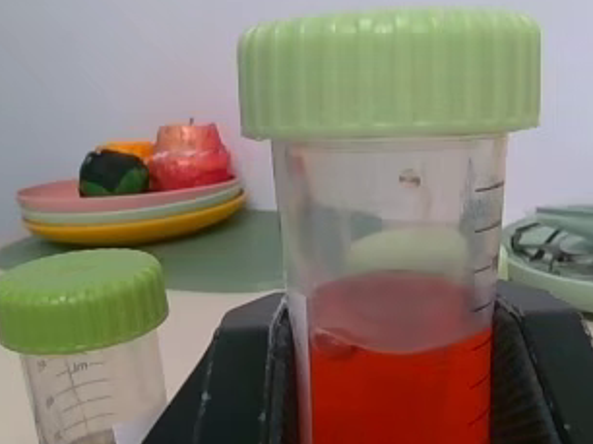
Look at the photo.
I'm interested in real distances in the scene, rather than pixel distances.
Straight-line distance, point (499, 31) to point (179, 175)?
Estimated: 25.7 in.
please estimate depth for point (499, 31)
Somewhere near 2.8 in.
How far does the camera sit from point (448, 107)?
2.8 in from the camera.
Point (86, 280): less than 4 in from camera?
No.
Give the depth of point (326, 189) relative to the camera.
Estimated at 3.1 in.
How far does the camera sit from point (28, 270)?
Close to 6.1 in.
